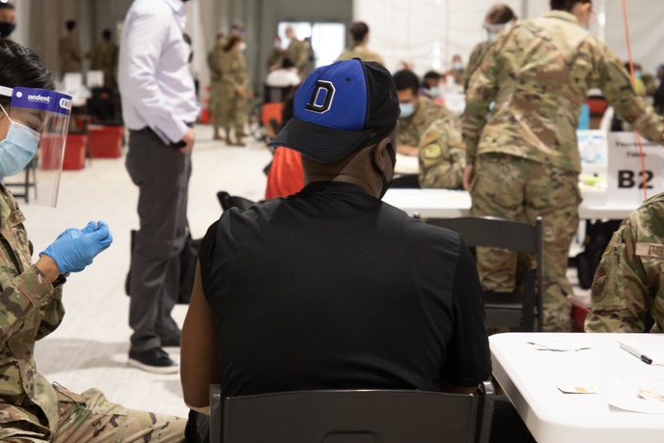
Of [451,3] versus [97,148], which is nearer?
[97,148]

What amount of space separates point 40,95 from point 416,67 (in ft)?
50.9

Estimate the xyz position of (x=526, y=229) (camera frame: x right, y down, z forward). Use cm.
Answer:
(68, 3, 347)

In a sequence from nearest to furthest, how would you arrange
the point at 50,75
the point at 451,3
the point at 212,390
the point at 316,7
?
the point at 212,390 < the point at 50,75 < the point at 451,3 < the point at 316,7

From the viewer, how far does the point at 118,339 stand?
4812 millimetres

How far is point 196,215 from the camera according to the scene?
8328mm

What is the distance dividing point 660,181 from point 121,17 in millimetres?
18660

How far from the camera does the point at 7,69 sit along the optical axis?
78.8 inches

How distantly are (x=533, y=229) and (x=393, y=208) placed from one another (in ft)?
6.04

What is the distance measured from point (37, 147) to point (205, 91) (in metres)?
16.7

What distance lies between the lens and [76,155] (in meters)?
11.1

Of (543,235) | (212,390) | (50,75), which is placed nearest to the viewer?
(212,390)

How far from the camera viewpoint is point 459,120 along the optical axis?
5.94 meters

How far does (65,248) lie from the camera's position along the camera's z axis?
1918 mm

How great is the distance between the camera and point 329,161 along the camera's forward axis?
1712mm

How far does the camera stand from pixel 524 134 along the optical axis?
13.7 feet

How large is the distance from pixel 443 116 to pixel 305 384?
473 centimetres

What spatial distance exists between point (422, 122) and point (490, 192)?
7.19 ft

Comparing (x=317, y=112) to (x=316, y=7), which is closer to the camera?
(x=317, y=112)

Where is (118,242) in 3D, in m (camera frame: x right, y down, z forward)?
(-1.57, 0.16, 7.18)

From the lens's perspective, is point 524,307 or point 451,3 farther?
point 451,3

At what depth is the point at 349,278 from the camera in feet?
5.26

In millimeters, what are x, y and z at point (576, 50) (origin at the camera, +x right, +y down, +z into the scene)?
(1029, -719, 4141)
